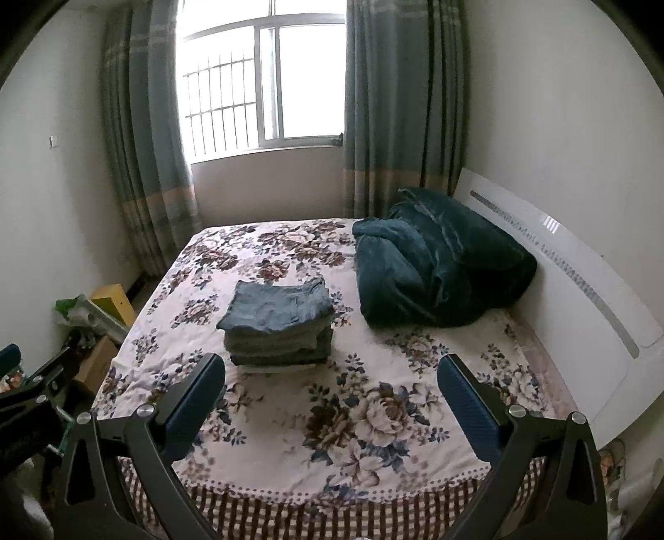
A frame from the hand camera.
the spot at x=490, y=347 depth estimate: 85 centimetres
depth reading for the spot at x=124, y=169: 141 centimetres
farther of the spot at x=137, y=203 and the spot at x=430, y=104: the spot at x=137, y=203
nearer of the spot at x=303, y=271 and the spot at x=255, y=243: the spot at x=303, y=271
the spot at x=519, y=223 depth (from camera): 104 centimetres
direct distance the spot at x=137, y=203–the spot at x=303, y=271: 162 centimetres
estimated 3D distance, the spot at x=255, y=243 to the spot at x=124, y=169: 139 centimetres
